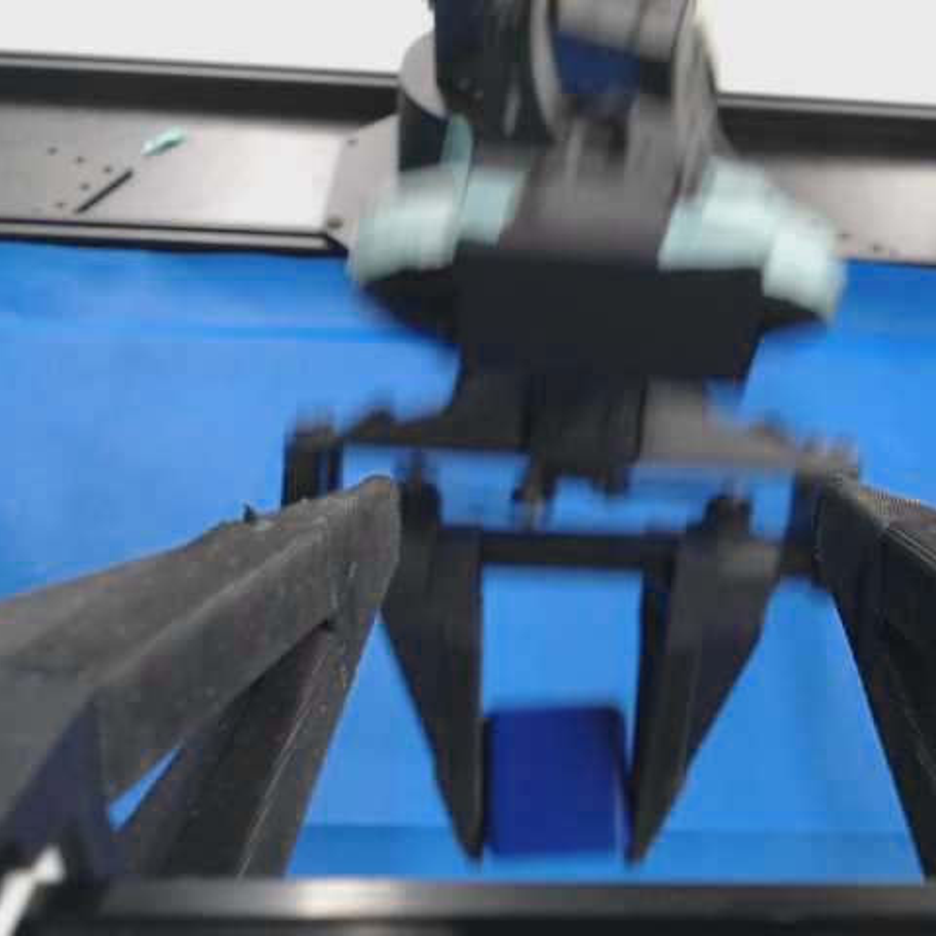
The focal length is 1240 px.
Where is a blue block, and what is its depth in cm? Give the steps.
Position in the image: (554, 780)
Endpoints: (556, 706), (556, 857)
Apparent span = 857 - 706 = 151 px
Actual span ~ 3.3 cm
Distance = focal length * actual span / apparent span = 1240 * 3.3 / 151 = 27.1 cm
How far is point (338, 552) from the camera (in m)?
0.140
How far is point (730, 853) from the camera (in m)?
0.456
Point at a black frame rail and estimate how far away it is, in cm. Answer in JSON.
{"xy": [219, 84], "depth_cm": 75.2}
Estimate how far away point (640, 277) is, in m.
0.213
